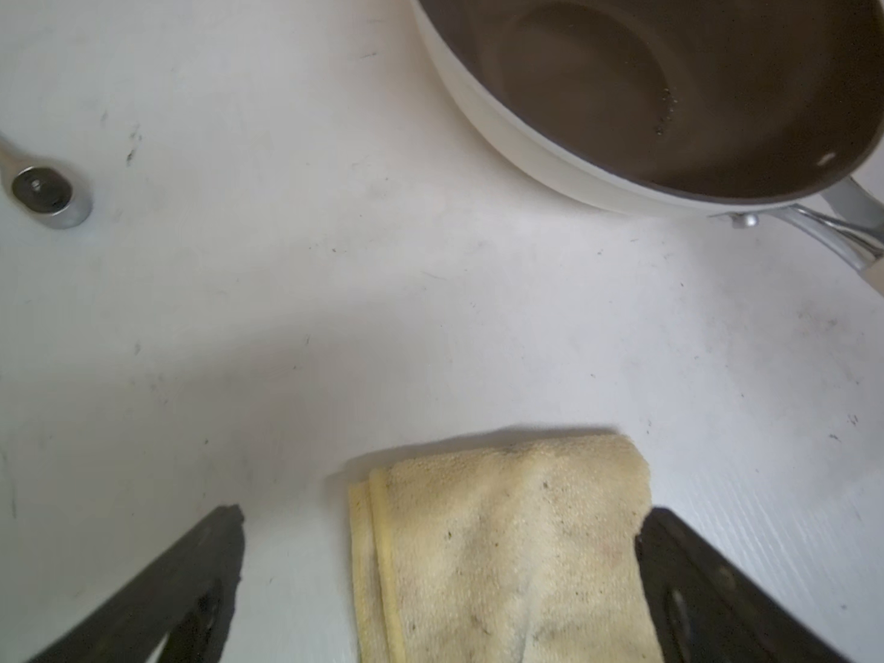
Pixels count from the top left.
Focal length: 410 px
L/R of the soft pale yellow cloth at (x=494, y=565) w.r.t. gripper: Right.
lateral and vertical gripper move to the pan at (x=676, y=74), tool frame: 18cm to the right; 9cm up.
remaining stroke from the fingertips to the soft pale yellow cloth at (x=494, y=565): 5cm.
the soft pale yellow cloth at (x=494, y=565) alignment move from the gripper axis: 2cm to the right; 9cm down.
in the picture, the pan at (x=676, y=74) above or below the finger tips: Above.
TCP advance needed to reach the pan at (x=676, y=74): 30cm.
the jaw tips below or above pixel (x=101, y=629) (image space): Above.
